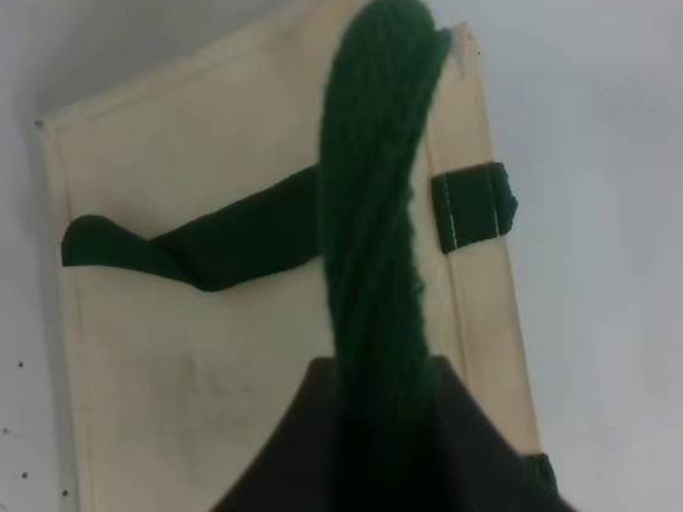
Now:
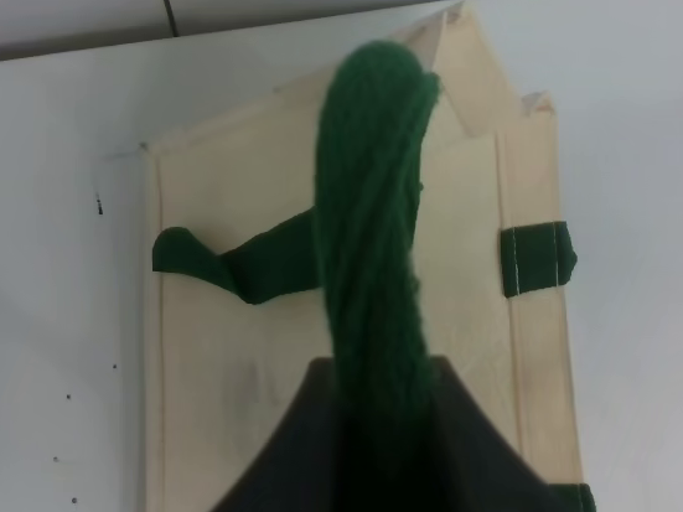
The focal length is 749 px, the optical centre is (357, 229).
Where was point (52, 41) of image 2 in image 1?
out of view
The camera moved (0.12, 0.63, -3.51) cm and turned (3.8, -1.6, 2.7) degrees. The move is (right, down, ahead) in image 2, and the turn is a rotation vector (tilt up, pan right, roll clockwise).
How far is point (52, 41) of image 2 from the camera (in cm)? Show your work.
In image 1: out of view, so can't triangulate
Depth ≈ 51.2 cm
